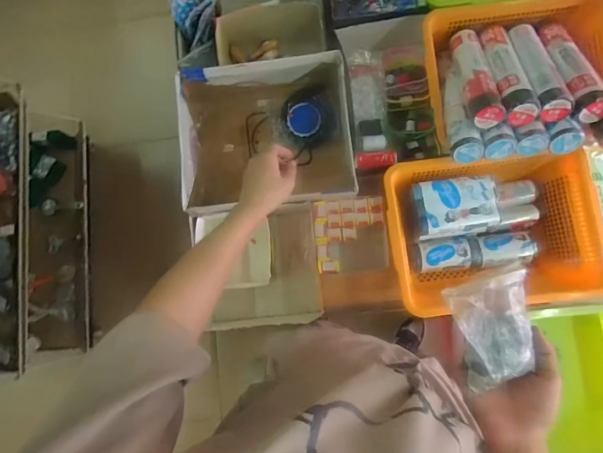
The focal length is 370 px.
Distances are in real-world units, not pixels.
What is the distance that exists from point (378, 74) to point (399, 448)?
68.6cm

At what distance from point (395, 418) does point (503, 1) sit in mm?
786

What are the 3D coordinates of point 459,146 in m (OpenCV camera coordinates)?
(0.274, -0.137, 0.629)

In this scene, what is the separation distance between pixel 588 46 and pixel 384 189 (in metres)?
0.50

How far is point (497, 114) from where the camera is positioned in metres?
0.60

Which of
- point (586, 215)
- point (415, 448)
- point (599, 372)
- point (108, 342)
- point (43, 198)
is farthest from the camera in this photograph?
point (43, 198)

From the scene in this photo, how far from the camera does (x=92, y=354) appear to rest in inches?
14.17

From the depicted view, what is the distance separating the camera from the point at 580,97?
1.975 ft

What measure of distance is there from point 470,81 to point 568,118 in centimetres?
17.0

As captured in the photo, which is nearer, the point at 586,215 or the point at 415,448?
the point at 415,448

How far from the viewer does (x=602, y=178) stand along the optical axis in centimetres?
68.5

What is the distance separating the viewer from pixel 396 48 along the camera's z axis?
80.0 cm

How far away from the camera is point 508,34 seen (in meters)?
0.71

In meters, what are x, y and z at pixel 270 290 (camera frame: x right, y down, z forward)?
(-0.067, 0.140, 0.801)

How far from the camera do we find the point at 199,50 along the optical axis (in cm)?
74.3

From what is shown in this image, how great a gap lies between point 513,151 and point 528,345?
0.36m

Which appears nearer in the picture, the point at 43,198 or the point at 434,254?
the point at 434,254

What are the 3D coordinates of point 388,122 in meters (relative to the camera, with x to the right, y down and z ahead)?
(0.188, -0.226, 0.790)

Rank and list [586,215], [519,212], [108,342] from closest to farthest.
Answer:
1. [108,342]
2. [586,215]
3. [519,212]

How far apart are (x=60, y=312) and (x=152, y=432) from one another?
152.0cm

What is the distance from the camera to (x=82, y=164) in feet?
4.92

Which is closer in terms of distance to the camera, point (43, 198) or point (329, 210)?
point (329, 210)

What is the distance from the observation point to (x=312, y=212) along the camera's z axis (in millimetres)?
719
